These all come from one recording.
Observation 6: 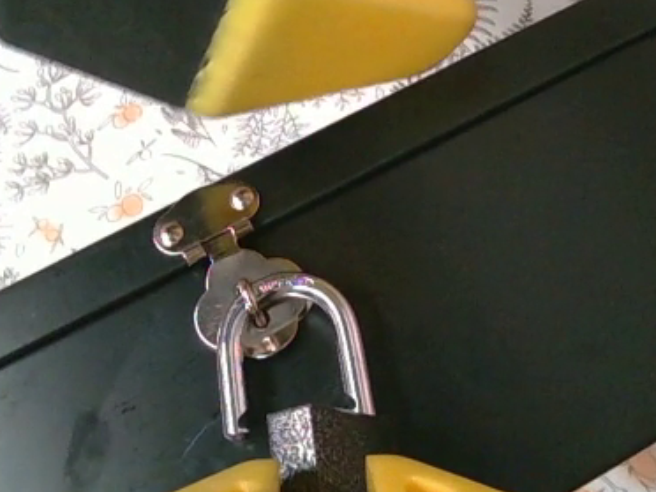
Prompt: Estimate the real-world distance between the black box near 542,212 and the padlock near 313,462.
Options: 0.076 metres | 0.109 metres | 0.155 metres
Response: 0.076 metres

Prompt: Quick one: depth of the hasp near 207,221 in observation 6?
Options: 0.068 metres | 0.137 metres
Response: 0.137 metres

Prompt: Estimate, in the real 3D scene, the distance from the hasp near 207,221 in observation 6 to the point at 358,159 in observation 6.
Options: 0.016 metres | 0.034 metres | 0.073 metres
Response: 0.034 metres

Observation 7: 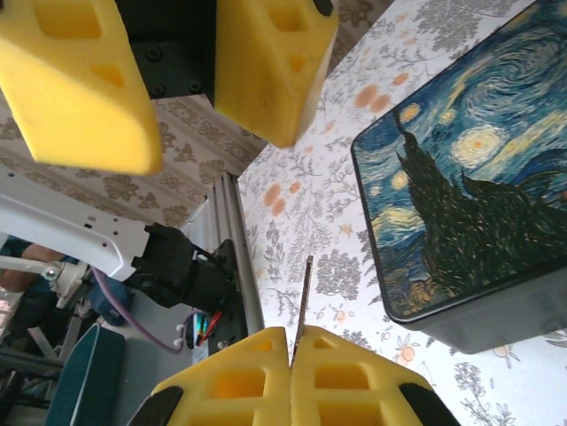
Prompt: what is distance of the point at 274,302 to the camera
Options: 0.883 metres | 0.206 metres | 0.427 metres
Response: 0.427 metres

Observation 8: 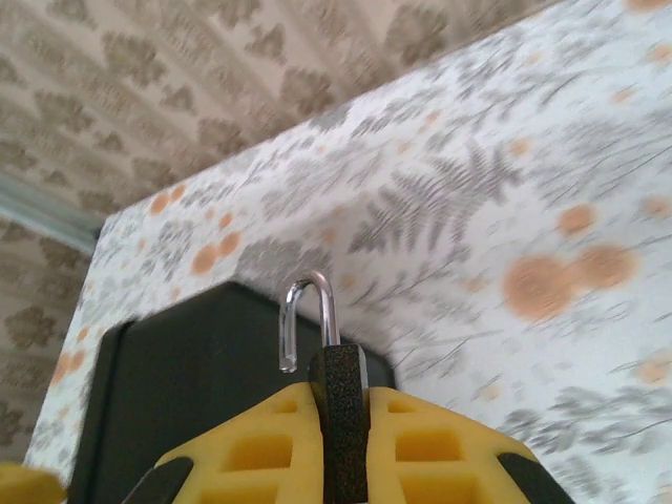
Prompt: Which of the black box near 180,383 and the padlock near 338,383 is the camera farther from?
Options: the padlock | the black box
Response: the black box

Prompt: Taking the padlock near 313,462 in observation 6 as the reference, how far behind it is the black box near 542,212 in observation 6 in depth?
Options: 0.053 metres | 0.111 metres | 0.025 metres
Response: 0.053 metres

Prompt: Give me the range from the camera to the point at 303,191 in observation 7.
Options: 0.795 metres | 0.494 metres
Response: 0.494 metres

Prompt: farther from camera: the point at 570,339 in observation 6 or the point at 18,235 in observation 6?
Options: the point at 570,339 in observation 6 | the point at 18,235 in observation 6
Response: the point at 18,235 in observation 6

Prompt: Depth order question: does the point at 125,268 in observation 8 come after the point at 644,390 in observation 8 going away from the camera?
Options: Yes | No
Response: Yes

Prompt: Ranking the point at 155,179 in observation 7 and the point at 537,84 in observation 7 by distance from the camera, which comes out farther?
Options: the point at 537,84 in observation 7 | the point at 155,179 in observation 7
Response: the point at 155,179 in observation 7

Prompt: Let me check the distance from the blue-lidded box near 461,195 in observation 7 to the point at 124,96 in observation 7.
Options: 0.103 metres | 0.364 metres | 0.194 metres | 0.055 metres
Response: 0.194 metres

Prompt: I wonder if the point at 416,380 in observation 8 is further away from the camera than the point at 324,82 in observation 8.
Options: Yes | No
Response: No

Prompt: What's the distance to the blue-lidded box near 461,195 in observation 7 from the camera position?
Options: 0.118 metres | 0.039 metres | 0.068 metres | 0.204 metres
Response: 0.204 metres

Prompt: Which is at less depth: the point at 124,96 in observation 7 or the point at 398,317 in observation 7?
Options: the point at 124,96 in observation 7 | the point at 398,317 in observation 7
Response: the point at 124,96 in observation 7

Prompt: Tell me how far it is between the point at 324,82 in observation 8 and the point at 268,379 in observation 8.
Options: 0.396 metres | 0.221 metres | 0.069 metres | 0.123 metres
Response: 0.396 metres

